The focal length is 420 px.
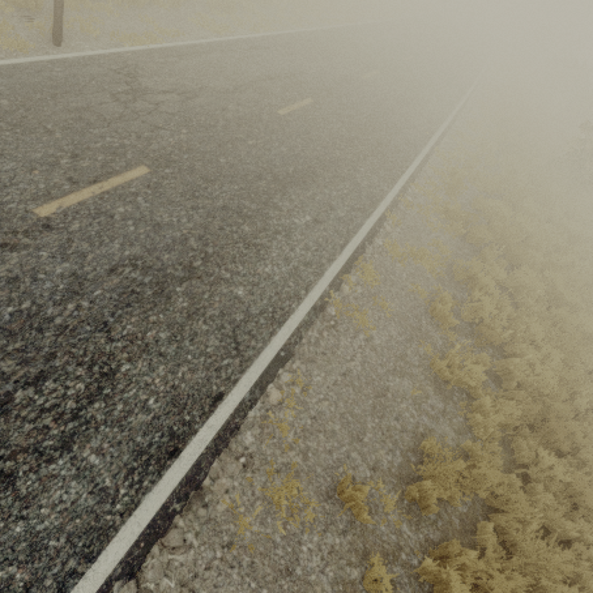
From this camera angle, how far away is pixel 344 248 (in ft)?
27.7

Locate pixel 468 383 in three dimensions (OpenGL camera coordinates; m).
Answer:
(2.86, -1.47, -7.31)

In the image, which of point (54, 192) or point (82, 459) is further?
point (54, 192)

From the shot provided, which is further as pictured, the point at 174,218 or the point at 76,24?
the point at 76,24

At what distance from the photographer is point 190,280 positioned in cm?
595

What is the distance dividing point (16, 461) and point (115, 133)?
590 centimetres

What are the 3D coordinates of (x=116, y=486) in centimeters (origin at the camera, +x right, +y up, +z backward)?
(-175, -185, -387)

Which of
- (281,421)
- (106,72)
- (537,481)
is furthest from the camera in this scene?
(106,72)

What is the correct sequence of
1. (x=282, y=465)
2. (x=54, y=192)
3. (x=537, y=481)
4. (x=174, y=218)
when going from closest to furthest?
1. (x=282, y=465)
2. (x=54, y=192)
3. (x=174, y=218)
4. (x=537, y=481)

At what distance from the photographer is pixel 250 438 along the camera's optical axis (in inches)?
198

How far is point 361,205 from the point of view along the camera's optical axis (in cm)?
992

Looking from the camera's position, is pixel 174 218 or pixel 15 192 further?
pixel 174 218

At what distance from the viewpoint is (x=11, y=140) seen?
6.10m

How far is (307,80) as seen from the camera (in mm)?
13794

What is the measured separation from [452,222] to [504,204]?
132 inches

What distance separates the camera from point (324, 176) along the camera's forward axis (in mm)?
9936

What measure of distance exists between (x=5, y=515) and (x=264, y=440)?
2.74 metres

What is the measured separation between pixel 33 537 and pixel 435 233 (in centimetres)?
1039

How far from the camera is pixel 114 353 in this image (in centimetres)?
468

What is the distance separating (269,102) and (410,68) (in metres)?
13.5

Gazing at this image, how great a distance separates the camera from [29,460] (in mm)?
3629
